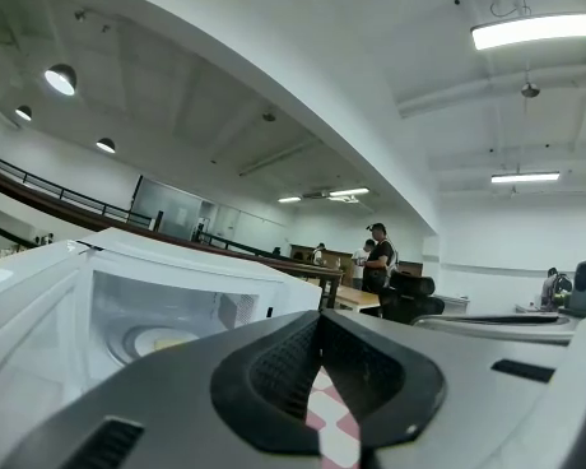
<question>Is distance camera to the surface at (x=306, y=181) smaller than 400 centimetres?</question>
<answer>No</answer>
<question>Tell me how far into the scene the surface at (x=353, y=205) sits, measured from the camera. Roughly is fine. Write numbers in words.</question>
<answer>Five hundred sixty-one centimetres</answer>
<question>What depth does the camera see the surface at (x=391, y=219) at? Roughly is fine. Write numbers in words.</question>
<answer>Four hundred eighty-one centimetres</answer>
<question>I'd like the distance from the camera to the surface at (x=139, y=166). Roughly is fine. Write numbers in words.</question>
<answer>Four hundred twenty centimetres</answer>
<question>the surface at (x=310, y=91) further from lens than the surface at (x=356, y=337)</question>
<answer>Yes</answer>
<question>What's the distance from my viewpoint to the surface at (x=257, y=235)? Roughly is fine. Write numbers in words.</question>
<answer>Six hundred fifteen centimetres</answer>
